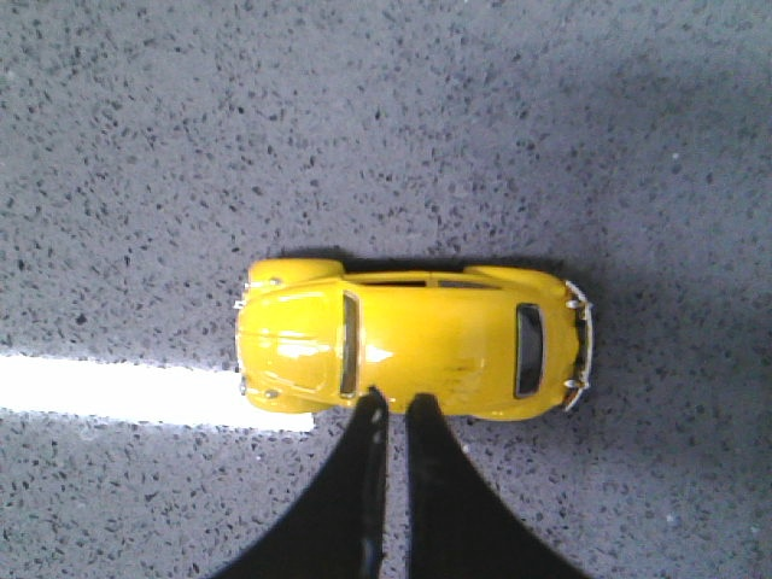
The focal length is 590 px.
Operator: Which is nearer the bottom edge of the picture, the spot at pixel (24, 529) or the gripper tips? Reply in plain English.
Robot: The spot at pixel (24, 529) is closer to the bottom edge than the gripper tips.
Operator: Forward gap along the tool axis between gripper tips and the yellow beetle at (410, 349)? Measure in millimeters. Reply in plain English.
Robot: The along-axis distance from the fingertips to the yellow beetle at (410, 349) works out to 45 mm.
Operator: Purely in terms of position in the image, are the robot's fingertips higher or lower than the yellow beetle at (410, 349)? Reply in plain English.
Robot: In the image, the robot's fingertips appear lower than the yellow beetle at (410, 349).
